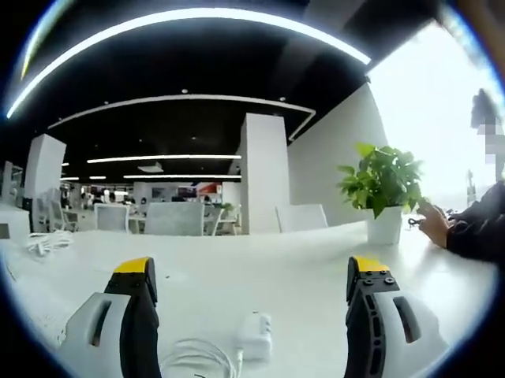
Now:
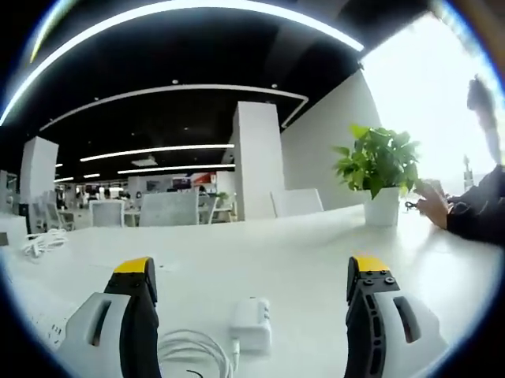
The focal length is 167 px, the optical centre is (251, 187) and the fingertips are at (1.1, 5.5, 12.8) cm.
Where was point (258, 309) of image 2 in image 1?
[260, 323]
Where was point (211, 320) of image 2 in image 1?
[215, 331]
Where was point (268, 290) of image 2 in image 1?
[271, 306]
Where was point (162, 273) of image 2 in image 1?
[167, 283]
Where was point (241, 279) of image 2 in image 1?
[245, 293]
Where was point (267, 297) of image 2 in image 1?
[269, 312]
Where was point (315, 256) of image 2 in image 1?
[317, 273]
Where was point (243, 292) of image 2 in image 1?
[246, 305]
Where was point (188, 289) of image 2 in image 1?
[193, 300]
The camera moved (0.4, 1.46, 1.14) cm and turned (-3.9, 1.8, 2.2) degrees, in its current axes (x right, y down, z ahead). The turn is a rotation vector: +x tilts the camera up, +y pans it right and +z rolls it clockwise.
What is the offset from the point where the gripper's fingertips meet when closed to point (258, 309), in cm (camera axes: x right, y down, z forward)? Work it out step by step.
In image 1: (260, 323)
Lens distortion: too large to triangulate
Depth by eye ≈ 11.6 cm
Right of the camera ≈ 0.6 cm
Down from the camera ≈ 10.6 cm
From the fingertips = (right, down, depth) - fingertips = (0.6, 10.6, 11.6) - (1.1, 5.5, 12.8) = (-0.5, 5.1, -1.2) cm
Between the fingers? no
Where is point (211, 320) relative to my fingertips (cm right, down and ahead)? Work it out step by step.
In image 1: (215, 331)
Lens distortion: too large to triangulate
Depth by eye ≈ 13.8 cm
Right of the camera ≈ -4.4 cm
Down from the camera ≈ 14.9 cm
From the fingertips = (right, down, depth) - fingertips = (-4.4, 14.9, 13.8) - (1.1, 5.5, 12.8) = (-5.5, 9.4, 1.0) cm
Between the fingers? no
